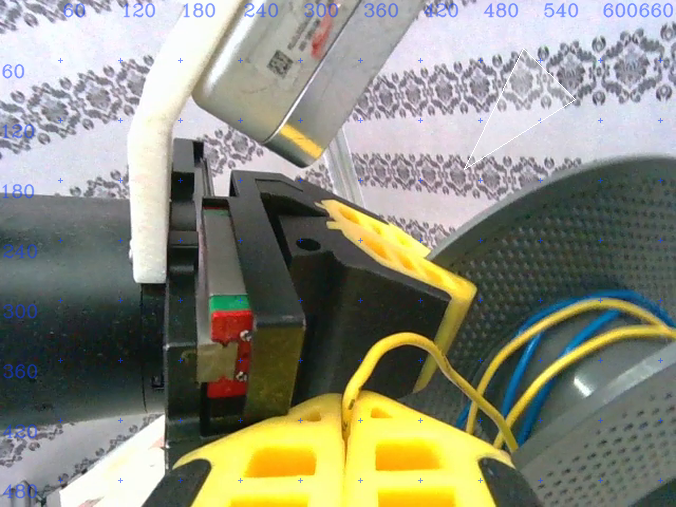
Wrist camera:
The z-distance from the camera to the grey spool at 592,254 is 15.5 cm.
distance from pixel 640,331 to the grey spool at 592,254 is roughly 3.2 cm
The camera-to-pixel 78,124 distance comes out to 58.6 cm.
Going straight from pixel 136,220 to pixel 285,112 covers 3.3 cm.
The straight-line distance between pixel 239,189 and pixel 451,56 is 55.7 cm.
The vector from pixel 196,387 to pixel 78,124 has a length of 65.6 cm.
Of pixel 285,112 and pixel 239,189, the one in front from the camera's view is pixel 285,112.
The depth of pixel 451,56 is 57.0 cm.
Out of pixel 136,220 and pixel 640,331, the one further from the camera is pixel 640,331.
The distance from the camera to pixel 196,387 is 7.1 cm.
